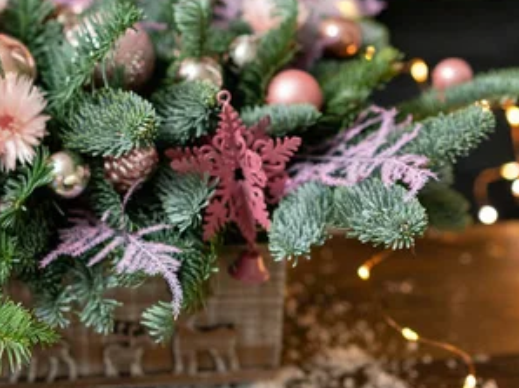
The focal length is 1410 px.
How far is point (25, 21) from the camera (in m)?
1.119
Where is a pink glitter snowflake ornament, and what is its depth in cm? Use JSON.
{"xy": [239, 171], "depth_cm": 104.7}
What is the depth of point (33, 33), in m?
1.117
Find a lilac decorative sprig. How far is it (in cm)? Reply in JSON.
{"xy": [366, 155], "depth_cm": 104.3}
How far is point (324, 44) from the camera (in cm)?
118.0
